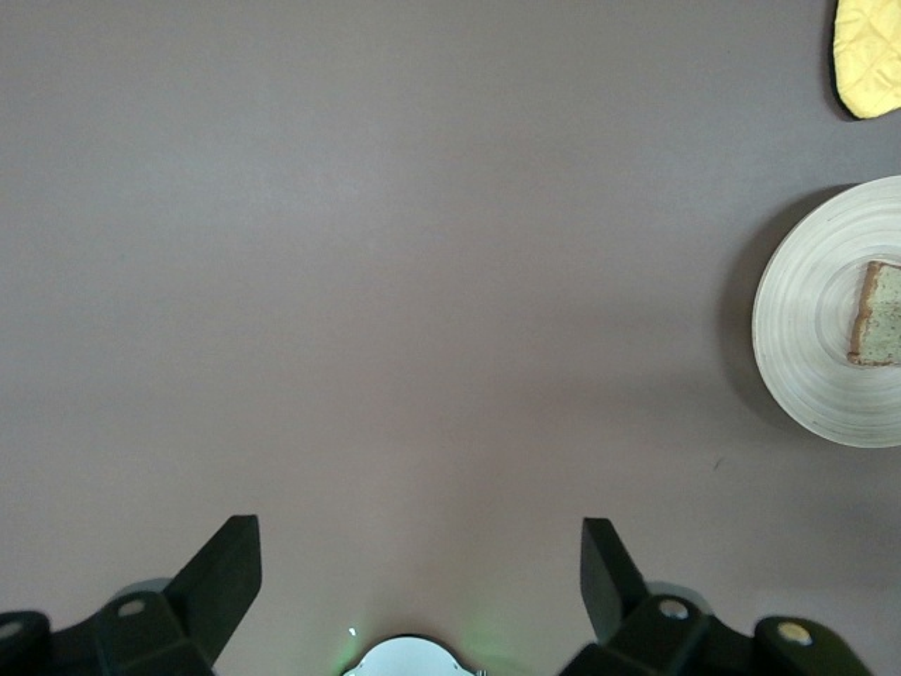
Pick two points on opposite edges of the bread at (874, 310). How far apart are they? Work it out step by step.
Real size ≈ 11.9 cm
Opposite edges: (874, 261), (874, 365)
Size in the image = 365 − 261 = 104 px
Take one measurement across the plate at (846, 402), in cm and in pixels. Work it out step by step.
Real size ≈ 26.3 cm
Opposite edges: (826, 203), (826, 437)
Size in the image = 437 − 203 = 234 px
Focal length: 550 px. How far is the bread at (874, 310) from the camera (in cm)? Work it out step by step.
Distance = focal length × real size ÷ size in the image = 550 × 11.9 ÷ 104 = 62.9 cm
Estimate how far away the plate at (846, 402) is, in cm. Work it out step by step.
Distance = focal length × real size ÷ size in the image = 550 × 26.3 ÷ 234 = 61.8 cm
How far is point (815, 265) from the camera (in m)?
0.598
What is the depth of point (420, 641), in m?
0.714
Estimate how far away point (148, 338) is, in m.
0.647
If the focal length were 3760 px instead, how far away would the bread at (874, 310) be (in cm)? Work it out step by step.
Distance = focal length × real size ÷ size in the image = 3760 × 11.9 ÷ 104 = 430.2 cm
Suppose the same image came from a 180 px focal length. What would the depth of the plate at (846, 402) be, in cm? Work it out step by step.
Distance = focal length × real size ÷ size in the image = 180 × 26.3 ÷ 234 = 20.2 cm
